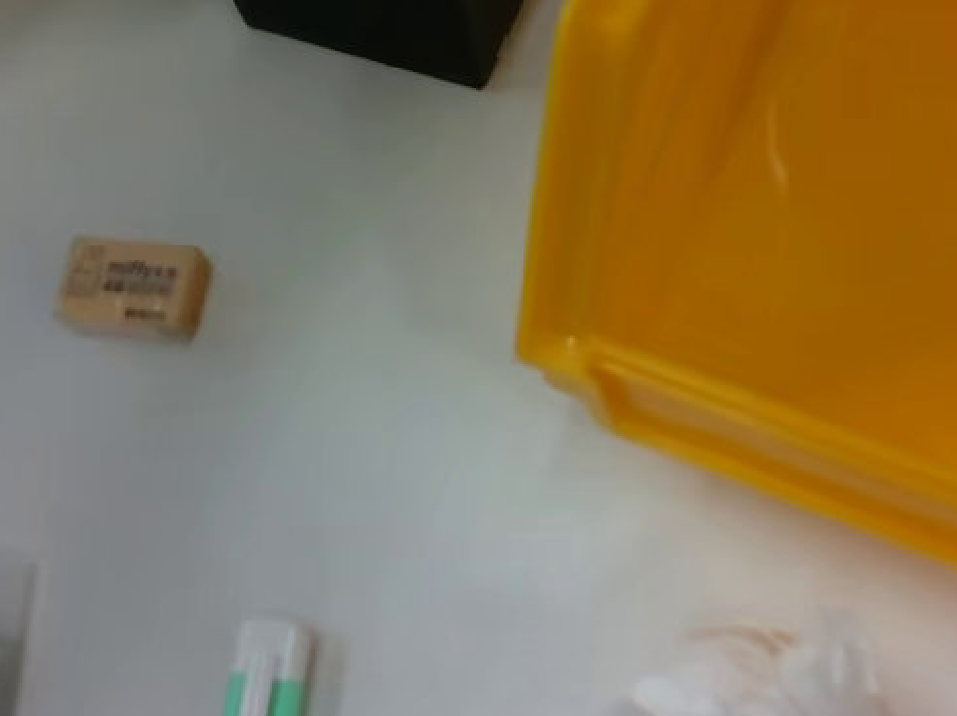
> What width must the gripper clear to close on the eraser?
A. 4.3 cm B. 1.2 cm C. 2.3 cm
C
> Distance between the paper ball seen at column 762, row 709 and the eraser seen at column 132, row 286 please
A. 35.2 cm B. 17.0 cm C. 8.2 cm D. 3.9 cm
B
> The length of the eraser is what?
3.3 cm
